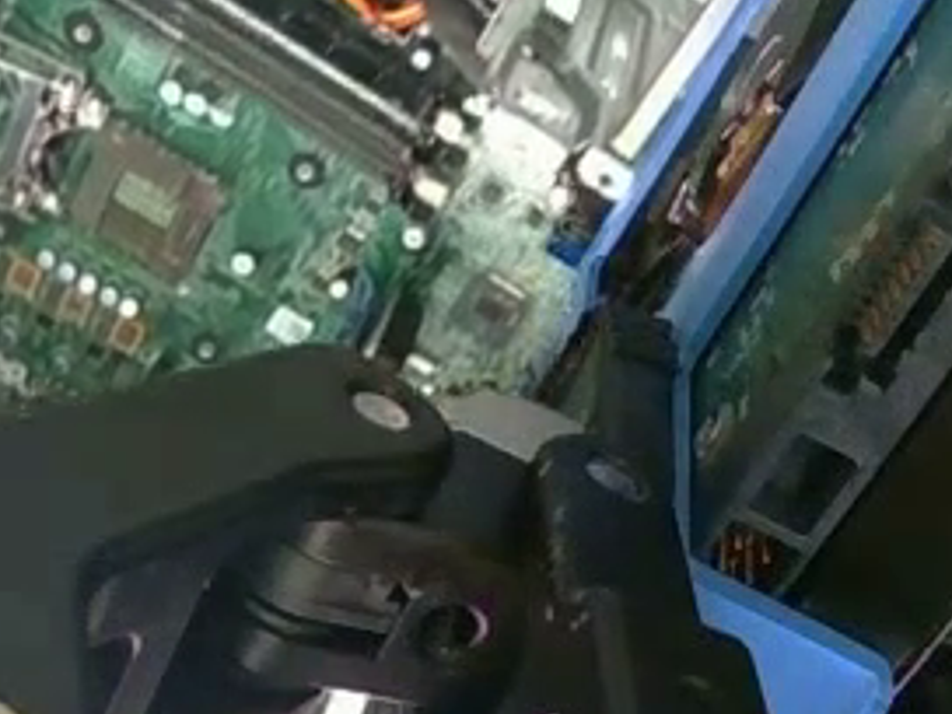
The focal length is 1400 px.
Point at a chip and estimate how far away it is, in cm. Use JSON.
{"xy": [148, 201], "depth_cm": 43.8}
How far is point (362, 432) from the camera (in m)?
0.106
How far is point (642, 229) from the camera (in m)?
0.193
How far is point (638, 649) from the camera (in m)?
0.091
